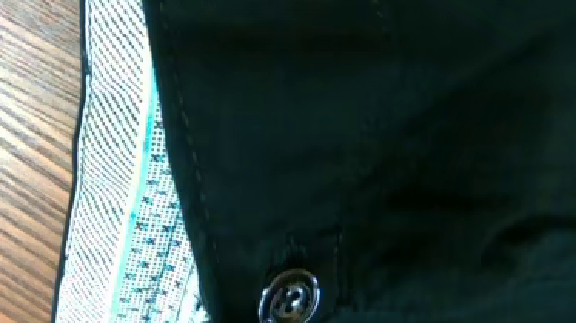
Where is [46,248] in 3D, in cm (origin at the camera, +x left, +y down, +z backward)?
(8.4, 3.0, -16.5)

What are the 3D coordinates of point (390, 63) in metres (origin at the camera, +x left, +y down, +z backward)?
(-0.027, -0.026, -0.139)

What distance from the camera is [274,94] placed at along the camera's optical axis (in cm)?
13.4

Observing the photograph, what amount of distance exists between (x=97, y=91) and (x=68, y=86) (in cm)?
1.7

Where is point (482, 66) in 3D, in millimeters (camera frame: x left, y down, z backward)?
(-53, -26, -145)

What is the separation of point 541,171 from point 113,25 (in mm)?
133

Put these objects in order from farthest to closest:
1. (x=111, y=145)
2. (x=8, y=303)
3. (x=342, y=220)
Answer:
(x=8, y=303), (x=342, y=220), (x=111, y=145)

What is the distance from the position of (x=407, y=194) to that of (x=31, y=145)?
11.8cm

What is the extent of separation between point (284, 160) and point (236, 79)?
1.04 inches

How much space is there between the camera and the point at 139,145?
0.131 metres

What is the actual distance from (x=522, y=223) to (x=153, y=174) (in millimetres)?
118

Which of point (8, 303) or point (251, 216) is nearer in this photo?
point (251, 216)

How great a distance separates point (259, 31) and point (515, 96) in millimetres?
77

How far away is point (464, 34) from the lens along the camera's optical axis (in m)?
0.139

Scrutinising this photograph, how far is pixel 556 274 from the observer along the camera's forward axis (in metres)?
0.177

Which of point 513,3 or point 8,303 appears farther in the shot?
point 8,303

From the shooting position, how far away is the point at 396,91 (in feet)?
0.468

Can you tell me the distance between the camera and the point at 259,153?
13.7 centimetres

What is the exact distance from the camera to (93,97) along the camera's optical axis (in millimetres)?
133

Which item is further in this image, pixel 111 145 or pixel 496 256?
pixel 496 256

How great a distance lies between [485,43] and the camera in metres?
0.142

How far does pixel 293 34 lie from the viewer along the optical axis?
132 mm

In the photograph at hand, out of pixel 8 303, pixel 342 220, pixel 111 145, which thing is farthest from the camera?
pixel 8 303
